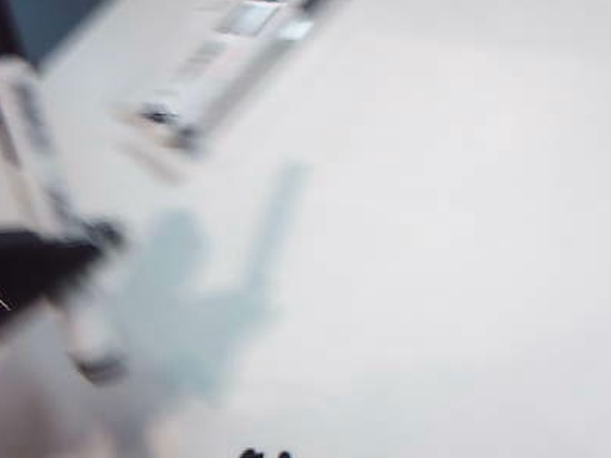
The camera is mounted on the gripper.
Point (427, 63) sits 35.3 cm from the camera.
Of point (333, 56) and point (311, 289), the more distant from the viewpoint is point (333, 56).
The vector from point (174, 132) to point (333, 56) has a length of 10.6 cm.
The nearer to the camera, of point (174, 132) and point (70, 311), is point (70, 311).
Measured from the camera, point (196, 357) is 32.0 cm away.
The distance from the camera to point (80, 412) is 34.6 cm.
